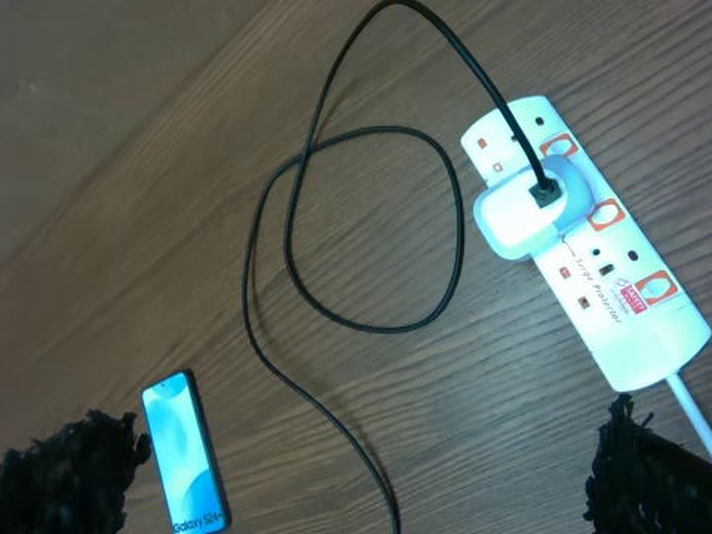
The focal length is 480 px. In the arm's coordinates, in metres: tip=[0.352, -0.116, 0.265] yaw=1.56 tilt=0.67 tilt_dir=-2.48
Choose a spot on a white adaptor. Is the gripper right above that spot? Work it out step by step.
White adaptor: at (525, 212)
Spot straight below the gripper: (543, 344)
Error right in the picture ≈ -0.001 m
Error up in the picture ≈ 0.084 m
Picture right, in the arm's axes = (cos(yaw), sin(yaw)) = (cos(1.56), sin(1.56)) = (0.011, 1.000)
Picture up, in the arm's axes = (-sin(yaw), cos(yaw)) = (-1.000, 0.011)
Move = error right × picture right + error up × picture up = -0.001 × (0.011, 1.000) + 0.084 × (-1.000, 0.011) = (-0.084, 0.000) m
New position = tip + move = (0.352, -0.116) + (-0.084, 0.000) = (0.268, -0.116) m
Length of the move = √((-0.084)² + 0.000²) = 0.084 m
Lined up (within 0.02 m)? 0.084 ≥ 0.02, so no
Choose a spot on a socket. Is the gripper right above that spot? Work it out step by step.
Socket: at (626, 303)
Spot straight below the gripper: (543, 344)
Error right in the picture ≈ 0.054 m
Error up in the picture ≈ 0.029 m
Picture right, in the arm's axes = (cos(yaw), sin(yaw)) = (cos(1.56), sin(1.56)) = (0.011, 1.000)
Picture up, in the arm's axes = (-sin(yaw), cos(yaw)) = (-1.000, 0.011)
Move = error right × picture right + error up × picture up = 0.054 × (0.011, 1.000) + 0.029 × (-1.000, 0.011) = (-0.028, 0.054) m
New position = tip + move = (0.352, -0.116) + (-0.028, 0.054) = (0.324, -0.062) m
Length of the move = √((-0.028)² + 0.054²) = 0.061 m
Lined up (within 0.02 m)? 0.061 ≥ 0.02, so no
